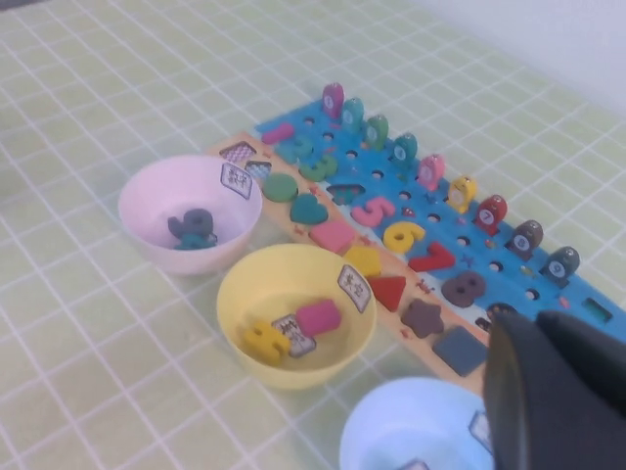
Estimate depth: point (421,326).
Depth: 48.0cm.

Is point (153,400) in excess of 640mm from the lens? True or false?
False

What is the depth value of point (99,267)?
About 50.7cm.

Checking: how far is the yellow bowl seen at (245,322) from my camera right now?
Somewhere near 47.4cm.

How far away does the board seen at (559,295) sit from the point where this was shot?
It's roughly 51.2cm from the lens.

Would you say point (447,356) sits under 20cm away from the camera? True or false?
False

